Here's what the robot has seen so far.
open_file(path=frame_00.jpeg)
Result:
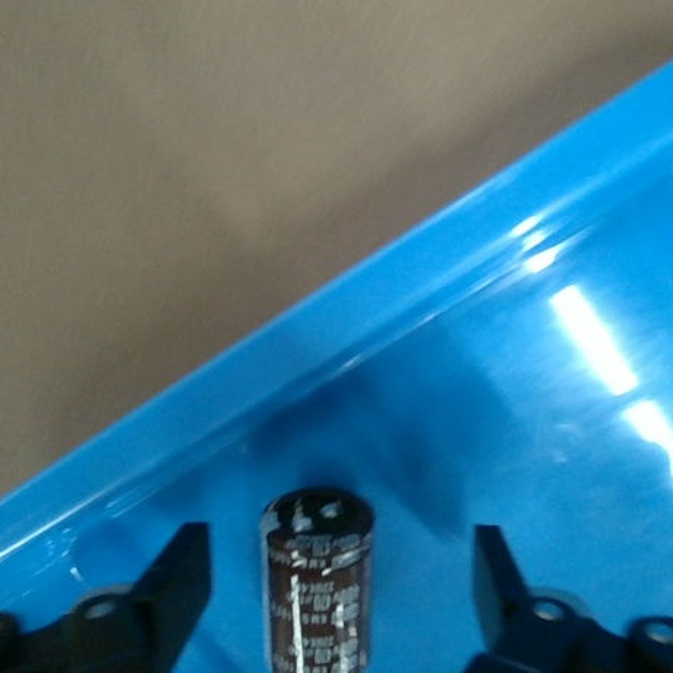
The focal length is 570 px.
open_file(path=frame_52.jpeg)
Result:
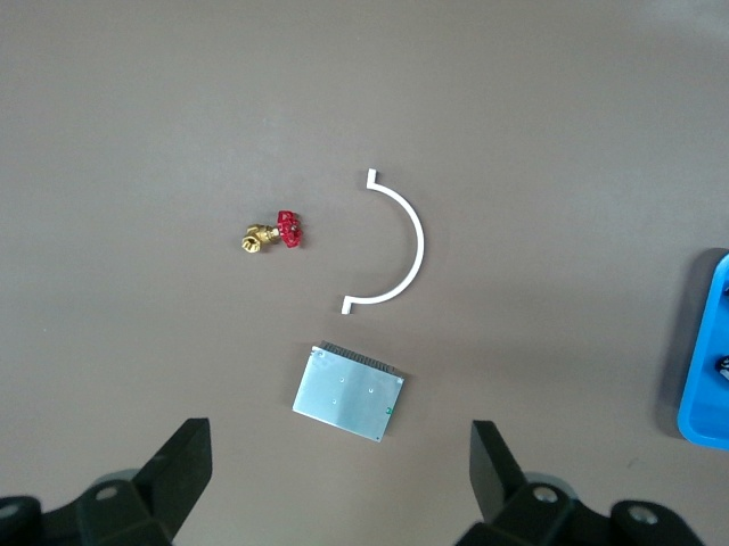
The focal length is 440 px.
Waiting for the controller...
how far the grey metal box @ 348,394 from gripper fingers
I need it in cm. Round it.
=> 44 cm
